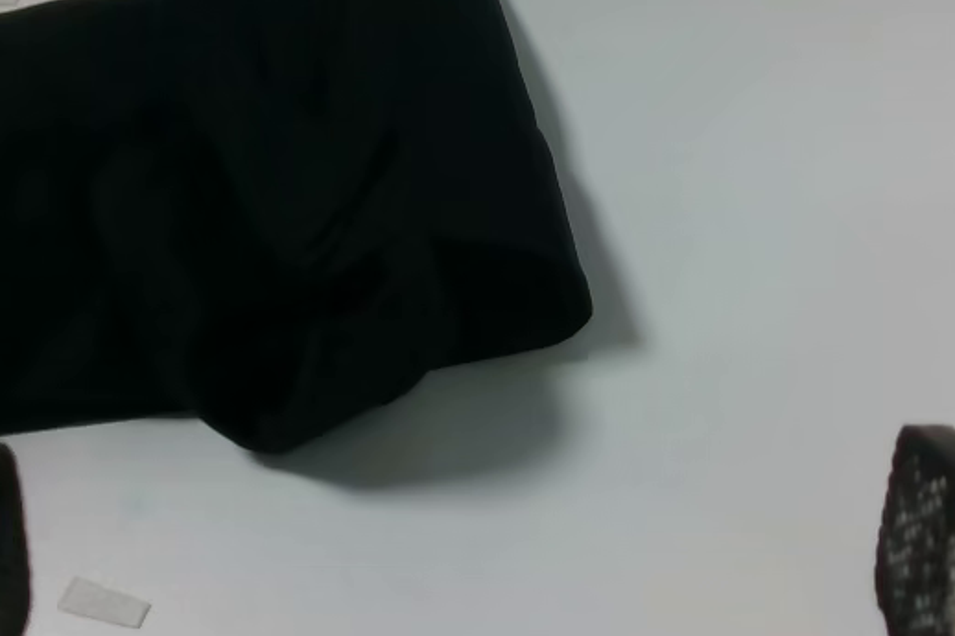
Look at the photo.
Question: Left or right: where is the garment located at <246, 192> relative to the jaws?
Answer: The answer is left.

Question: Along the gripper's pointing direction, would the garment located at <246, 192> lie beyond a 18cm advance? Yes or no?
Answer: yes

